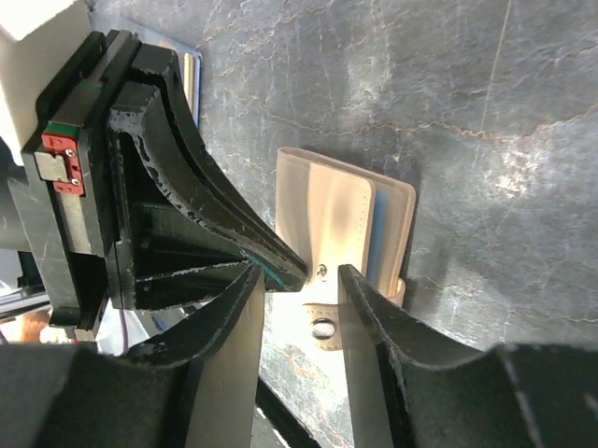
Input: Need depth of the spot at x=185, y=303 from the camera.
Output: 18.4 cm
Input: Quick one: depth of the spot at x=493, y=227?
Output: 13.7 cm
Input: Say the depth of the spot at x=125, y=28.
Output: 40.0 cm
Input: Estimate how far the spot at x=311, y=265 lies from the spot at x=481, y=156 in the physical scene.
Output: 9.3 cm
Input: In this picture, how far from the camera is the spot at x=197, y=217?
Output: 14.5 cm
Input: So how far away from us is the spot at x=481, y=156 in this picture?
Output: 13.5 cm
